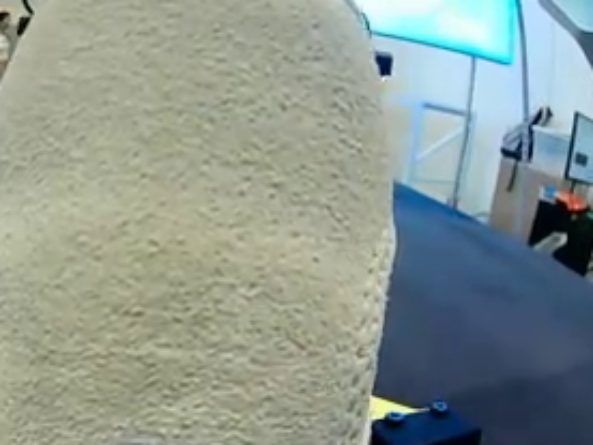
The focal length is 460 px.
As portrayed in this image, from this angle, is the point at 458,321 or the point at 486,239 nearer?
the point at 458,321

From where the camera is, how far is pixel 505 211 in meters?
2.826

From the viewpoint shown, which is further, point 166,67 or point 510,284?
point 510,284

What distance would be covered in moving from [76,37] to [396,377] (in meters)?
0.179

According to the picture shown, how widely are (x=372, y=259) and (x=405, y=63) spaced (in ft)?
12.098

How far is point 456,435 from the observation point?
0.073 meters

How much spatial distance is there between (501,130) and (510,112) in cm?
15.5

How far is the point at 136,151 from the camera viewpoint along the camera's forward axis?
51mm

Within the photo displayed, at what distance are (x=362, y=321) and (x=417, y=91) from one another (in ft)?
11.927

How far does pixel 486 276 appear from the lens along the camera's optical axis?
33.2cm

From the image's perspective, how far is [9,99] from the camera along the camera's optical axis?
0.166 ft

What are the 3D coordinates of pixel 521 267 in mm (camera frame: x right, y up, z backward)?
(205, -39, -371)

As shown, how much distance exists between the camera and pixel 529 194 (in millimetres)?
2613

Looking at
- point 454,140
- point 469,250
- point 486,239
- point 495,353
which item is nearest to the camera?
point 495,353

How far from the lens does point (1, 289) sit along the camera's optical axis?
48 millimetres

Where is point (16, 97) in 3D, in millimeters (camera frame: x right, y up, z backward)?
(-36, 17, -50)

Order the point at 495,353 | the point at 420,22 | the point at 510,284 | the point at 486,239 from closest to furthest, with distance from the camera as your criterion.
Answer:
the point at 495,353
the point at 510,284
the point at 486,239
the point at 420,22

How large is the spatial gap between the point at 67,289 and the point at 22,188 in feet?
0.047

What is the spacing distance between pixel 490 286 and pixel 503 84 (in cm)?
335.5

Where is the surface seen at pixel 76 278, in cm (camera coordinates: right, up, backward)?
(-2.6, -0.7, -4.9)

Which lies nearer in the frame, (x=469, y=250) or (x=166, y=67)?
(x=166, y=67)

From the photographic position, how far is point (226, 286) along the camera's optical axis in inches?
2.07

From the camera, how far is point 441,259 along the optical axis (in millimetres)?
351
